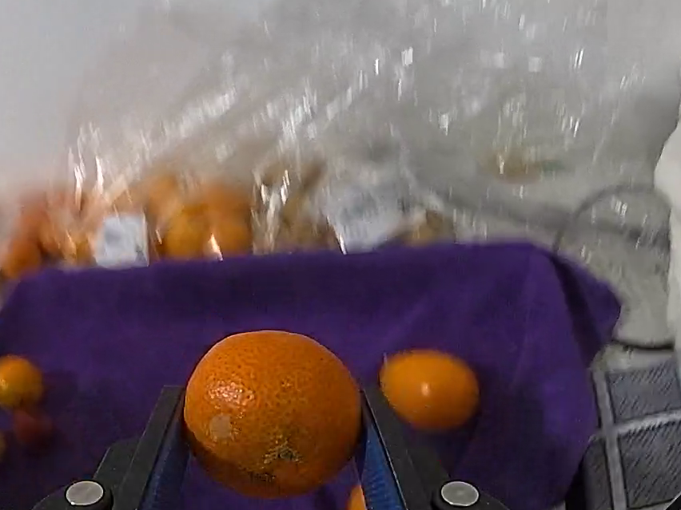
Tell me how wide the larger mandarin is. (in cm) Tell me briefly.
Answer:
The true width of the larger mandarin is 4.0 cm.
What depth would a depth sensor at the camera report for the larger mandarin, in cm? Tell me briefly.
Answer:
Along the camera's viewing axis, the larger mandarin is 9.9 cm out.
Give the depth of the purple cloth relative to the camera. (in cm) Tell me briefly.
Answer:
The purple cloth is at a depth of 26.2 cm.
